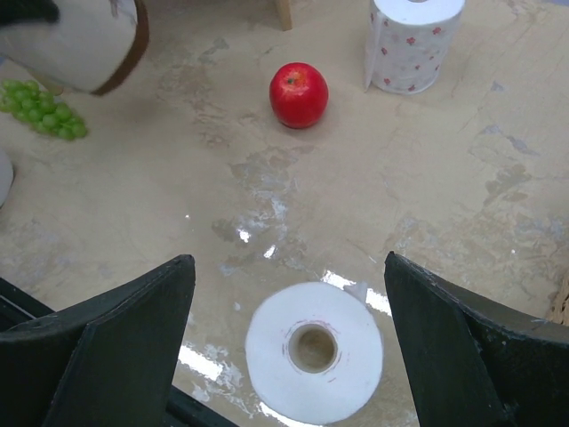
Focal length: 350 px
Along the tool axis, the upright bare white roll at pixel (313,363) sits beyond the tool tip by 8 mm.
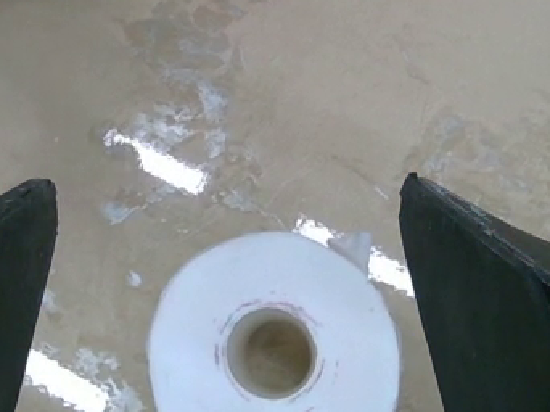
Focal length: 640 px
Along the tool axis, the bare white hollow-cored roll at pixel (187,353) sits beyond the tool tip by 15 mm.
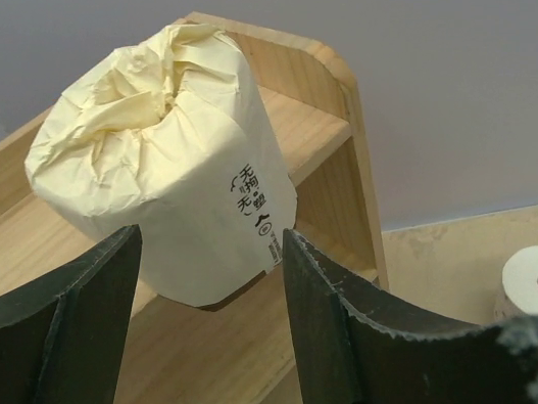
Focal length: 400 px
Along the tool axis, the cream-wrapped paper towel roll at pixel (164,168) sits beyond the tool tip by 22 mm.
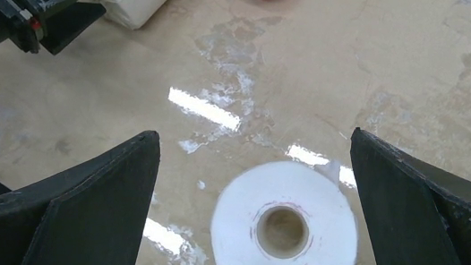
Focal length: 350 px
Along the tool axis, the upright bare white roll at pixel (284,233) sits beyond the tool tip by 10 mm.
